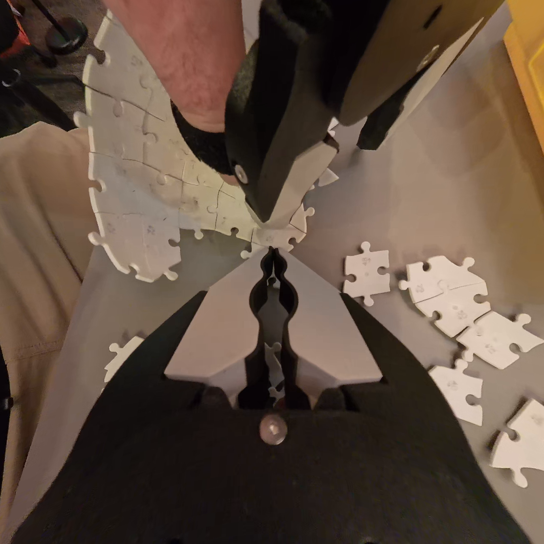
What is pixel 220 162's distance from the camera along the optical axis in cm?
8.5

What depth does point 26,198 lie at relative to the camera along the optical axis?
0.721 feet

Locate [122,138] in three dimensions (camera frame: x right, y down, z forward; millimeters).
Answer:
(-69, -62, 106)

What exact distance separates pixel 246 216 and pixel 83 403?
167 mm

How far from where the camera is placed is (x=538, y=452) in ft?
0.370

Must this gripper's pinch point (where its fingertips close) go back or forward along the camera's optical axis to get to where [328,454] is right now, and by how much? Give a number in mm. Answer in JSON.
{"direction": "back", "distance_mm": 107}

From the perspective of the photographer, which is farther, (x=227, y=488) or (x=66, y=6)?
(x=66, y=6)

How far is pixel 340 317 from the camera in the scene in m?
0.084

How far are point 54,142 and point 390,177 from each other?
1.088ft

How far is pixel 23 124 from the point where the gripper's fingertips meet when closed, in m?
1.784

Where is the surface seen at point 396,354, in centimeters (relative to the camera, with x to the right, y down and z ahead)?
(3.9, 2.5, 7.1)

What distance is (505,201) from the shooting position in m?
0.143

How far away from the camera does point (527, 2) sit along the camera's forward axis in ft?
0.422

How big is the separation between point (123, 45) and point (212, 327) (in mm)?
113

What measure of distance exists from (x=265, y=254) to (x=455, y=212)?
4.99 inches

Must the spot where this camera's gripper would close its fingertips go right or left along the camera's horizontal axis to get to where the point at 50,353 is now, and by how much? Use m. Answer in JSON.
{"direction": "left", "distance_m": 0.192}

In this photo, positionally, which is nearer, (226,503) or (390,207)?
(226,503)

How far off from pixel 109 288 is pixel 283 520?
18.1 centimetres

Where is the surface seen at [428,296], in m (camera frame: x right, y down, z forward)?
(0.092, 0.015, 0.134)

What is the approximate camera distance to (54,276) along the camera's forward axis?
21.8 cm

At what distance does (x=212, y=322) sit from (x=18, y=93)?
0.612 metres

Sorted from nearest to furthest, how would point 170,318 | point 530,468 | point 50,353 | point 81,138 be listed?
1. point 170,318
2. point 530,468
3. point 50,353
4. point 81,138

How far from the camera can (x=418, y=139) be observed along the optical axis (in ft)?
0.525

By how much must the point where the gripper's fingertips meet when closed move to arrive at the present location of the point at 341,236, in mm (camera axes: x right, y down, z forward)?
(46, -9, 1)

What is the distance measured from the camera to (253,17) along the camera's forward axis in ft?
0.629

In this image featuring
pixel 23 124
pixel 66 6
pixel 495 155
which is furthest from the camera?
pixel 66 6

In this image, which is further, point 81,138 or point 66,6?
point 66,6
